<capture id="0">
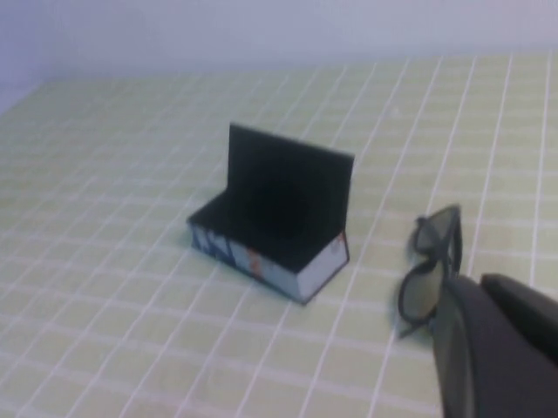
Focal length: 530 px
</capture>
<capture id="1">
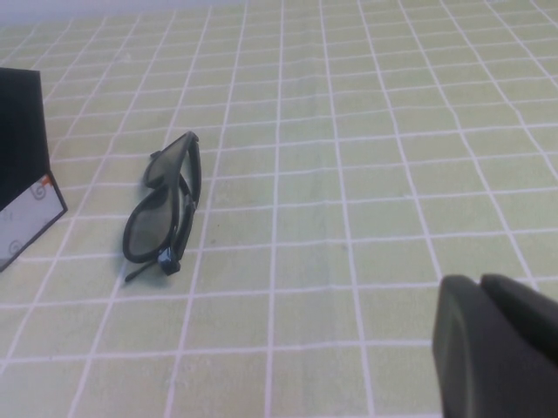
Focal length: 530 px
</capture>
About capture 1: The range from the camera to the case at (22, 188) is 36.0 cm.
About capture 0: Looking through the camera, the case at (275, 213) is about 51.7 cm away.
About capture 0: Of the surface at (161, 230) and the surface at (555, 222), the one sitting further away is the surface at (161, 230).
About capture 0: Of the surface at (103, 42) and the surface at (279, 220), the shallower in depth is the surface at (279, 220).
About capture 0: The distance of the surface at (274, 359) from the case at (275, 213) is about 14.5 cm.
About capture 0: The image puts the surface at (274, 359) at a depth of 44.0 cm.
